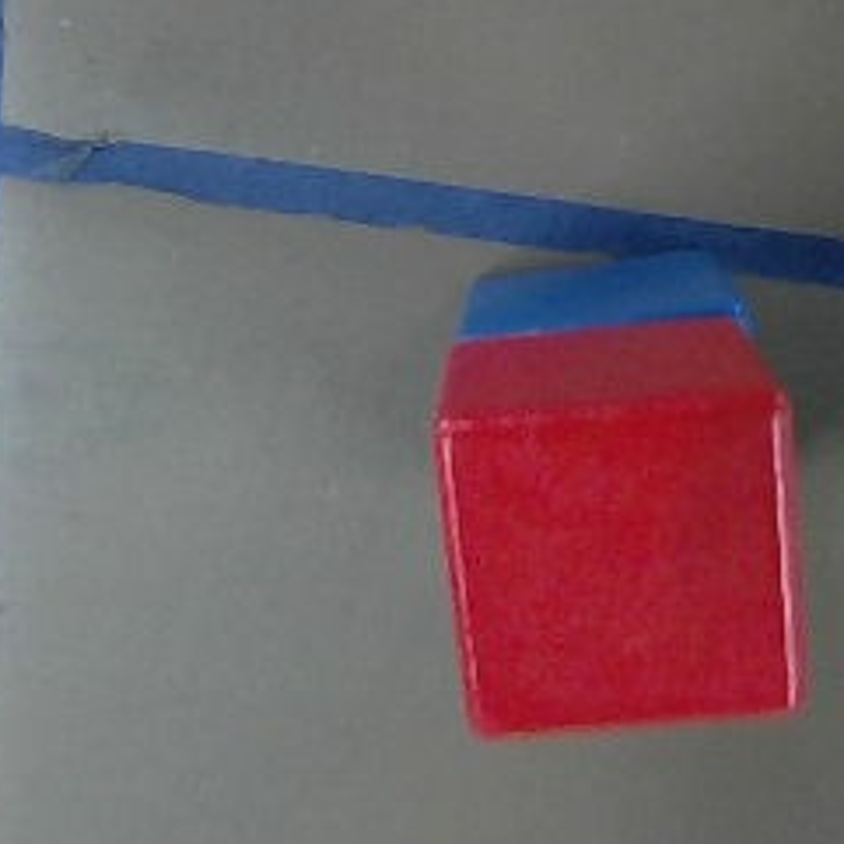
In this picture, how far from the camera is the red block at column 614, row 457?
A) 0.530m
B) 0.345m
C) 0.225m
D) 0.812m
C

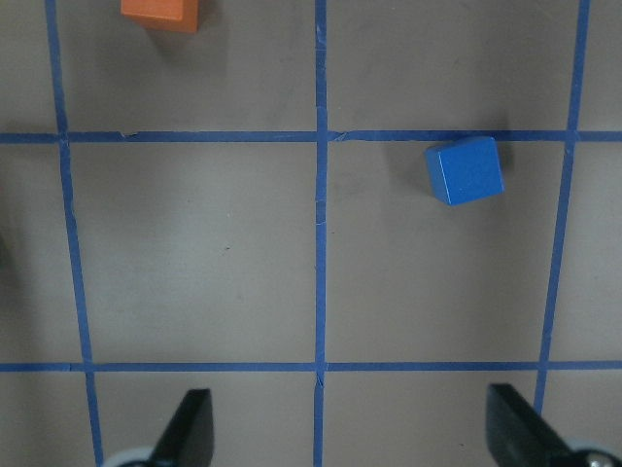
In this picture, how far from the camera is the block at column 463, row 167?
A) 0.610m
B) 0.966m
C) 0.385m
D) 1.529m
C

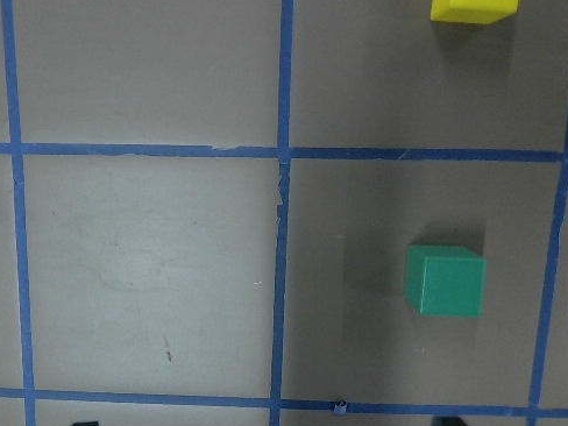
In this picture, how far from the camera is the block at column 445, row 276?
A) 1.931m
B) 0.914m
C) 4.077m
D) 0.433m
D

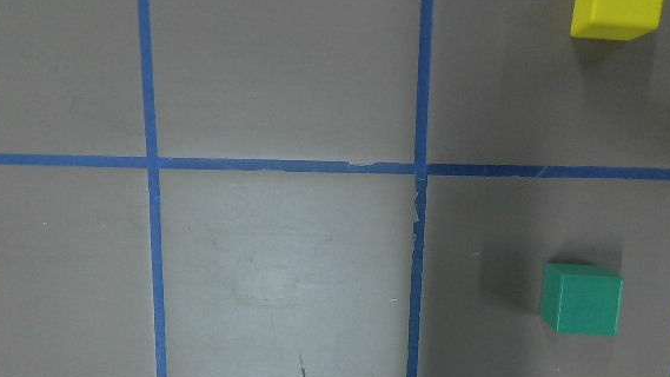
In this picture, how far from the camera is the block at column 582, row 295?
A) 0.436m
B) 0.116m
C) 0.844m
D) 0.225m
A

